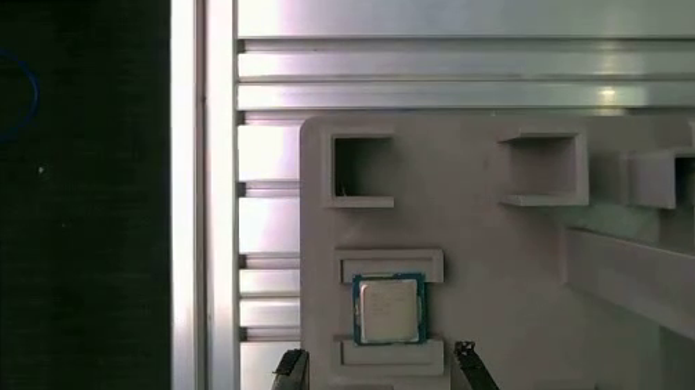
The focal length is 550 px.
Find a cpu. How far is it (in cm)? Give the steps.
Pixel: (388, 310)
Edge pixels: (354, 309), (428, 307)
Size in the image = sqrt((428 - 354)^2 + (309 - 307)^2) = 74 px
True size ≈ 3.8 cm
Depth = focal length * true size / size in the image = 550 * 3.8 / 74 = 28.2 cm
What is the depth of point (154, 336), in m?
1.137
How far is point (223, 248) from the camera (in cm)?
30.1
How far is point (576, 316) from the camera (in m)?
0.297
